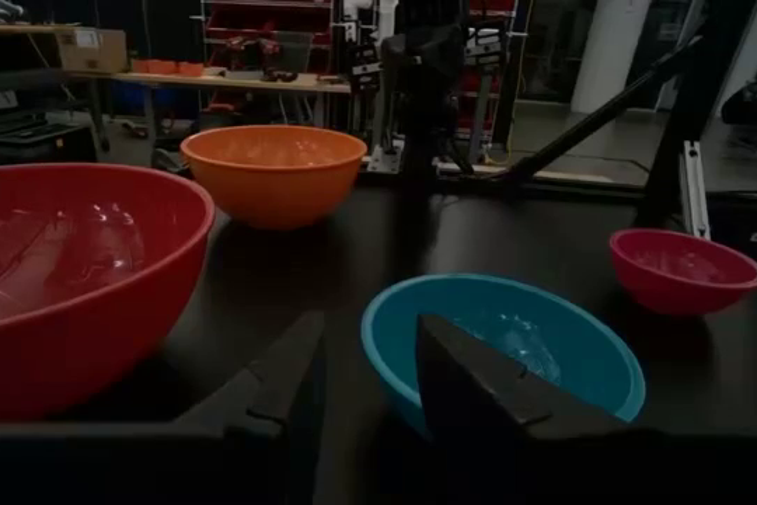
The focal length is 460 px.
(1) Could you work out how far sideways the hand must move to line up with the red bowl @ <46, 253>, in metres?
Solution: 0.249 m to the left
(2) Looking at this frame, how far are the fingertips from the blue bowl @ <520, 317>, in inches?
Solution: About 9.1 in
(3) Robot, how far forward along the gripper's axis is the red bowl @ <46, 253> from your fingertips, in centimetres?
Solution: About 24.9 cm
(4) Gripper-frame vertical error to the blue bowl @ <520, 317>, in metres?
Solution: 0.089 m down
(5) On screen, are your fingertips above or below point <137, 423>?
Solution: Above
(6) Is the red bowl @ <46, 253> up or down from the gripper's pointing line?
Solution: Down
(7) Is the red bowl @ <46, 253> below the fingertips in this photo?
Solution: No
